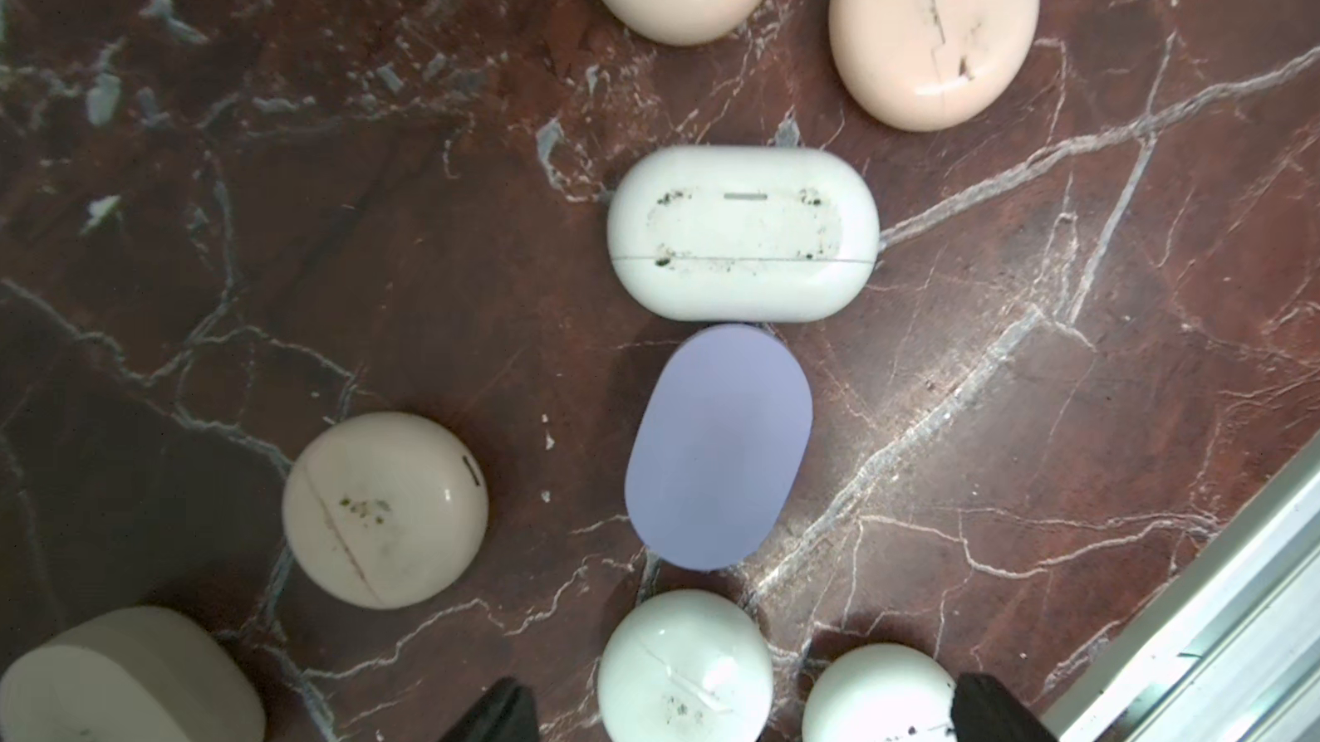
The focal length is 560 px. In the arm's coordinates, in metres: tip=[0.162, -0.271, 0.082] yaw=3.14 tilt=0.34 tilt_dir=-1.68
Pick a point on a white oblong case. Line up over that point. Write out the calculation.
White oblong case: pixel (743, 232)
Going straight down, the gripper lands at: (736, 568)
Gap right in the picture ~ 0.002 m
Gap up in the picture ~ 0.078 m
Picture right, in the arm's axes = (cos(yaw), sin(yaw)) = (cos(3.14), sin(3.14)) = (-1.000, 0.002)
Picture up, in the arm's axes = (-sin(yaw), cos(yaw)) = (-0.002, -1.000)
Move = gap right * picture right + gap up * picture up = 0.002 * (-1.000, 0.002) + 0.078 * (-0.002, -1.000) = (-0.002, -0.078) m
Target = tip + move = (0.162, -0.271) + (-0.002, -0.078) = (0.160, -0.349) m
Distance to move = sqrt((-0.002)**2 + (-0.078)**2) = 0.078 m
Lined up already (within 0.02 m)? 0.078 >= 0.02, so no
